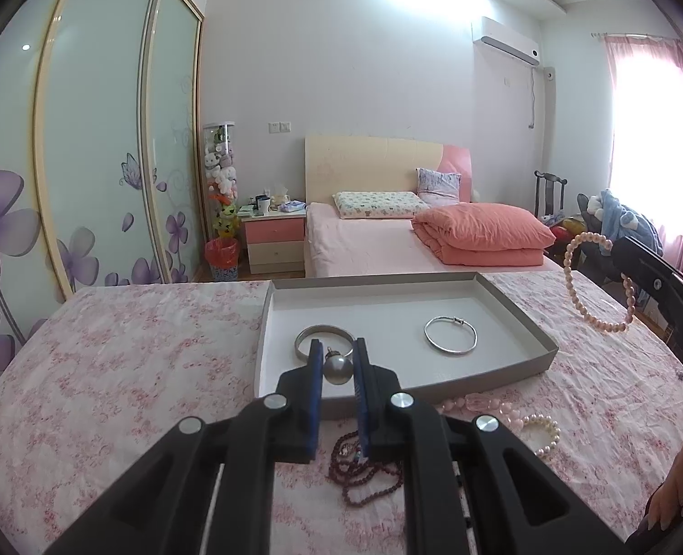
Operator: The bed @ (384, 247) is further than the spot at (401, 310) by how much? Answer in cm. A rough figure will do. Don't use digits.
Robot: one hundred five centimetres
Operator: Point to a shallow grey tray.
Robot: (512, 311)
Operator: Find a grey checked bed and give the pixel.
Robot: no grey checked bed in this image
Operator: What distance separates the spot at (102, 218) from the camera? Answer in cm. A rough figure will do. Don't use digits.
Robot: eighty-three centimetres
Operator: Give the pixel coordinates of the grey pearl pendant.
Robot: (337, 370)
